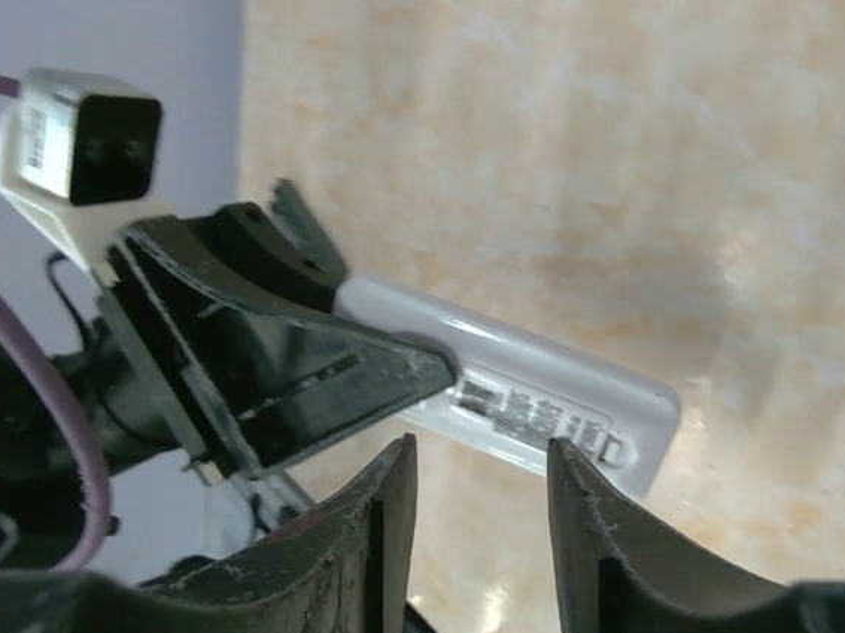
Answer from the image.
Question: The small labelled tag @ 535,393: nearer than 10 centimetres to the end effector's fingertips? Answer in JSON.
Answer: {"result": true}

